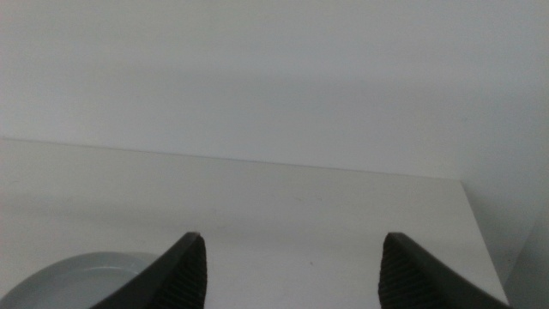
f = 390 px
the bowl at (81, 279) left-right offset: left 0.237 meters
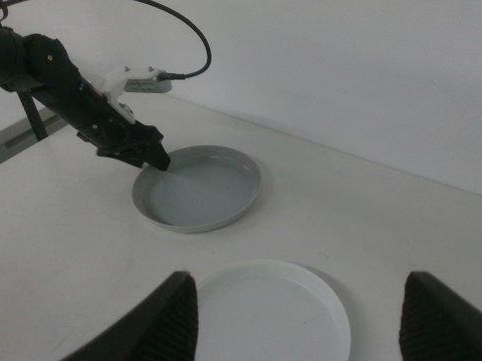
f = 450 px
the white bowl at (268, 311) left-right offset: left 0.018 meters
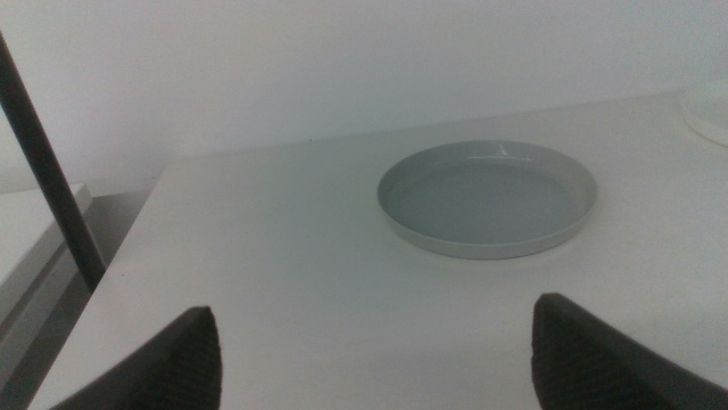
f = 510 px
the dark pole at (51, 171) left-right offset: left 0.241 meters
